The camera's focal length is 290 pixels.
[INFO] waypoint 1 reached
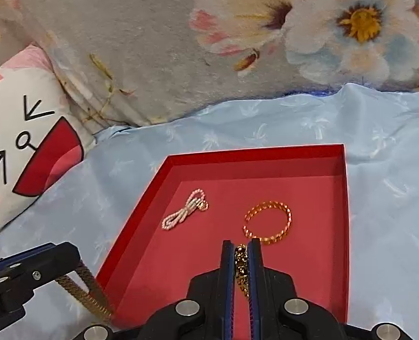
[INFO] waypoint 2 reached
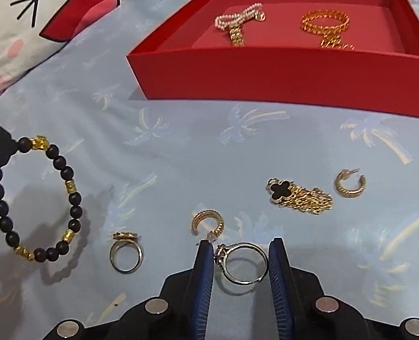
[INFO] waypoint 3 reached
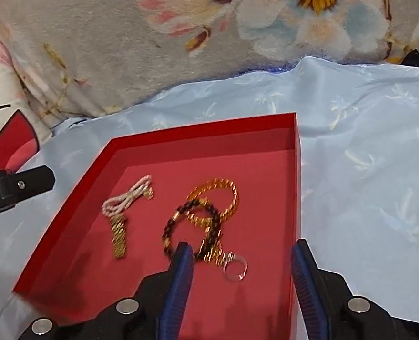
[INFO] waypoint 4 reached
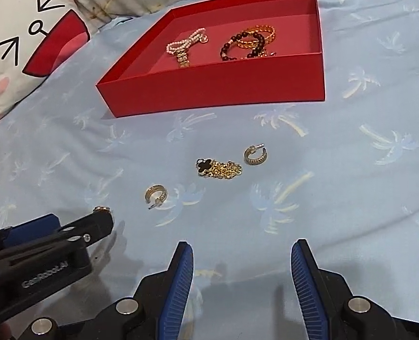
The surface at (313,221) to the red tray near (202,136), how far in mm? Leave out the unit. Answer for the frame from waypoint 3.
165
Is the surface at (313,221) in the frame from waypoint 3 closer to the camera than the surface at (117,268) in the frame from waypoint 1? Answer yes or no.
yes
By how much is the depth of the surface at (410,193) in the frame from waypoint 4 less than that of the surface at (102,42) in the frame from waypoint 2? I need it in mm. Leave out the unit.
279
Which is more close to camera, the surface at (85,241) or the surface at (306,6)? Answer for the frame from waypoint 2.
surface at (85,241)
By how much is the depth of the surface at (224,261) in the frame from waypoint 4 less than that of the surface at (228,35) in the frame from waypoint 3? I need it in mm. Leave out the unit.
252
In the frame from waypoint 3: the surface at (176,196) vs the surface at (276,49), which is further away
surface at (276,49)
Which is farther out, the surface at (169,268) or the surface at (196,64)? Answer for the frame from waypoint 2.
surface at (196,64)
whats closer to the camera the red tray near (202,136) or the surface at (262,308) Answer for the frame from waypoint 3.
surface at (262,308)
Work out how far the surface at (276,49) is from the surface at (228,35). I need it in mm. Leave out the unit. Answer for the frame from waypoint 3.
77
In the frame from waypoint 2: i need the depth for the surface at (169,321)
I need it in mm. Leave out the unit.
73
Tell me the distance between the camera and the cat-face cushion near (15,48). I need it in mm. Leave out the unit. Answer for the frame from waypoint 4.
504
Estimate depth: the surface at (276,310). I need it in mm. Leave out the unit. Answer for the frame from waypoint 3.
192
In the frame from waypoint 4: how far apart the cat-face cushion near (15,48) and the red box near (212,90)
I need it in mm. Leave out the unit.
526
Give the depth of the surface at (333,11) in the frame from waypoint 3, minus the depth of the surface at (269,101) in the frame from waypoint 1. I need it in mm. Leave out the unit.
-148
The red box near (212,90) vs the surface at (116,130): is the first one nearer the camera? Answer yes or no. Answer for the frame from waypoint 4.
yes
